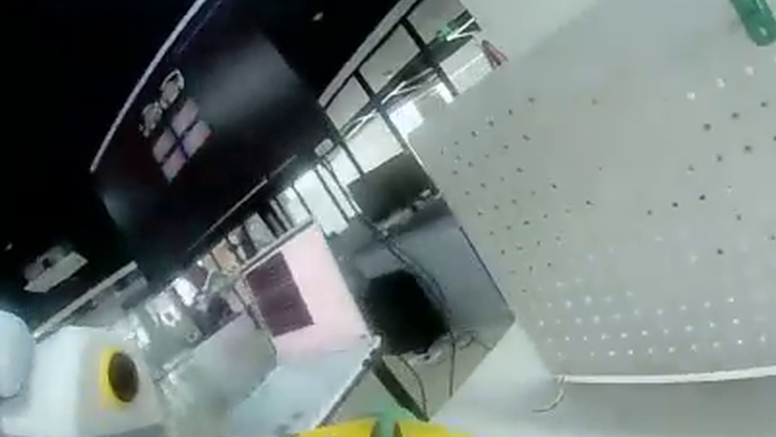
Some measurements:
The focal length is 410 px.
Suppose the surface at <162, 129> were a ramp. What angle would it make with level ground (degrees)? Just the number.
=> 90
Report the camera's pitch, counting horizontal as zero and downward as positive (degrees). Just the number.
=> 4
